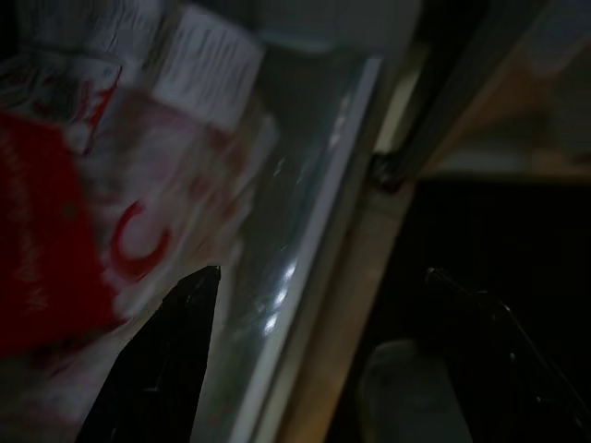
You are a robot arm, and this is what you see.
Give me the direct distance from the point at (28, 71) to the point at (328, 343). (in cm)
The distance is about 55.1 centimetres.
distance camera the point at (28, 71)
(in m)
Approximately 0.236 metres.
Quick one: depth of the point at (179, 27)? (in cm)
Depth: 24.8 centimetres.
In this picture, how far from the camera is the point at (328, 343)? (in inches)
I'd estimate 25.2 inches.
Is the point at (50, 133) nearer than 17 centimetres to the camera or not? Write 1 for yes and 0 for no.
0
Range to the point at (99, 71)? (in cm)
I'd say 24.2 centimetres.
